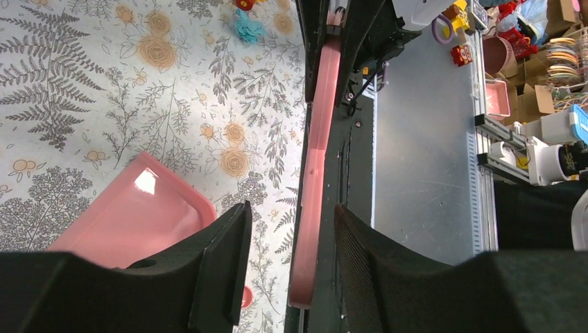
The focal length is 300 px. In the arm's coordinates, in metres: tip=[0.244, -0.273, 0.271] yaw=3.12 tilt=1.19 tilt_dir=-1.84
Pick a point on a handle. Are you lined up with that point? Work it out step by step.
Handle: pixel (309, 201)
Where the gripper would land, going straight down: (291, 207)
Error right in the image ~ -0.001 m
Error up in the image ~ 0.001 m
Image right, in the arm's axes = (cos(yaw), sin(yaw)) = (cos(3.12), sin(3.12)) = (-1.000, 0.022)
Image up, in the arm's axes = (-sin(yaw), cos(yaw)) = (-0.022, -1.000)
Move = error right * image right + error up * image up = -0.001 * (-1.000, 0.022) + 0.001 * (-0.022, -1.000) = (0.001, -0.001) m
Target = tip + move = (0.244, -0.273) + (0.001, -0.001) = (0.245, -0.274) m
Distance to move = sqrt(0.001**2 + (-0.001)**2) = 0.001 m
Lined up (within 0.02 m)? 0.001 < 0.02, so yes
